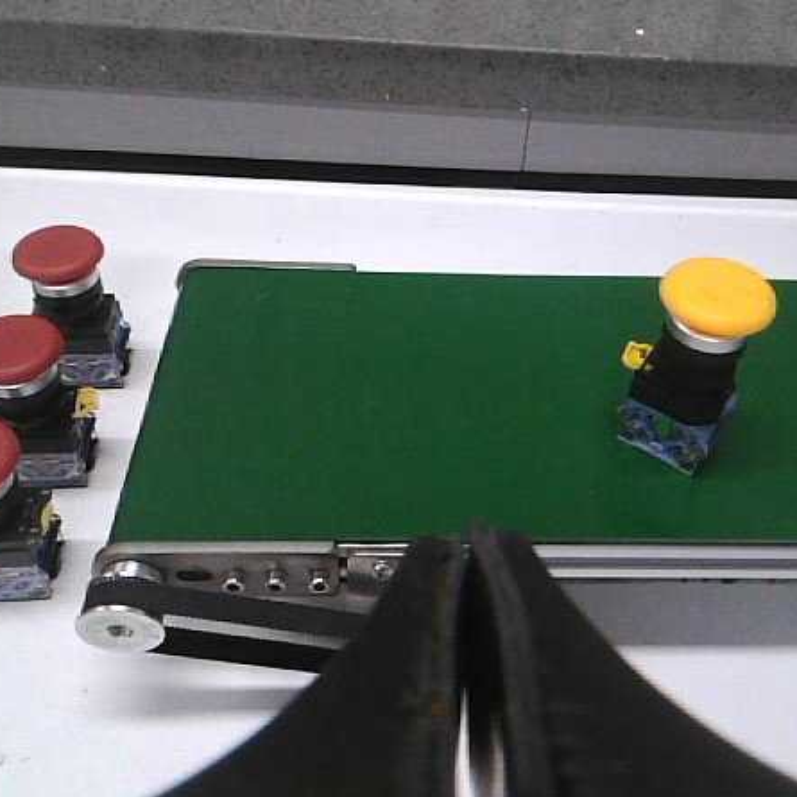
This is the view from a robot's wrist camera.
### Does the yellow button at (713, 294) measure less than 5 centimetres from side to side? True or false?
true

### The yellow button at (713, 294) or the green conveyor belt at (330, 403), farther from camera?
The green conveyor belt is the more distant one.

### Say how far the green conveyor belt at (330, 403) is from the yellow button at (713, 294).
Roughly 15.1 centimetres in a straight line.

